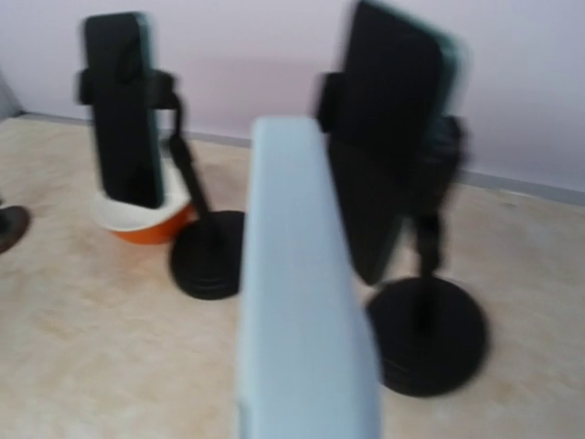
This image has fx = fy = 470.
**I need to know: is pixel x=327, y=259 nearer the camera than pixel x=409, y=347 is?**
yes

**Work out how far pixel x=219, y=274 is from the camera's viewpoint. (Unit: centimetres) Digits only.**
45.0

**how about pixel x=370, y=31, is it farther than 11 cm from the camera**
yes

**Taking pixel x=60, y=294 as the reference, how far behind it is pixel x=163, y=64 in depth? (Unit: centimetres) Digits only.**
13.5

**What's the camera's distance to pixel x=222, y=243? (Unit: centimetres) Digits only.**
47.4

